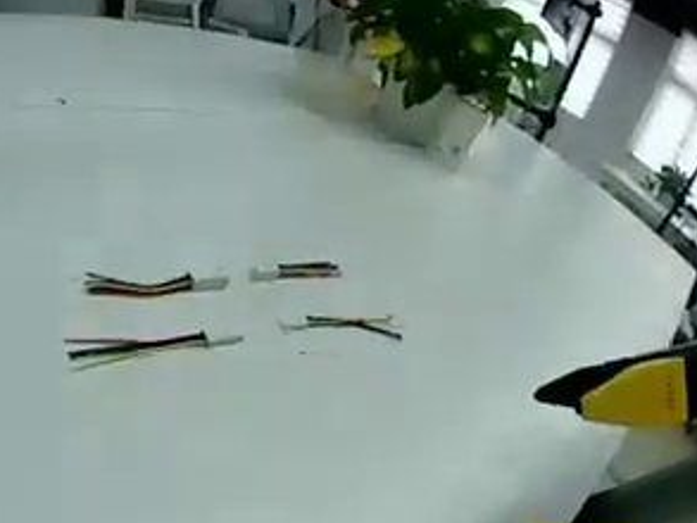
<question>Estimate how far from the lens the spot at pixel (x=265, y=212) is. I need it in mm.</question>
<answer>426 millimeters</answer>
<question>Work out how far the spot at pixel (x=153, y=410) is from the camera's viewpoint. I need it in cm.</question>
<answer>21.8 centimeters</answer>
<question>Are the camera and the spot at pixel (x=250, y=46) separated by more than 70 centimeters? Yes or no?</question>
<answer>yes</answer>
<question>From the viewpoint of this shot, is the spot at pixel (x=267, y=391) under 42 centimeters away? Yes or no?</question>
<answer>yes</answer>
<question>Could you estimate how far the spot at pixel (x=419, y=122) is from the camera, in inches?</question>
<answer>32.2 inches</answer>
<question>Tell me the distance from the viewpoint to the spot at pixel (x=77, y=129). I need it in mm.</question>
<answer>429 millimeters</answer>
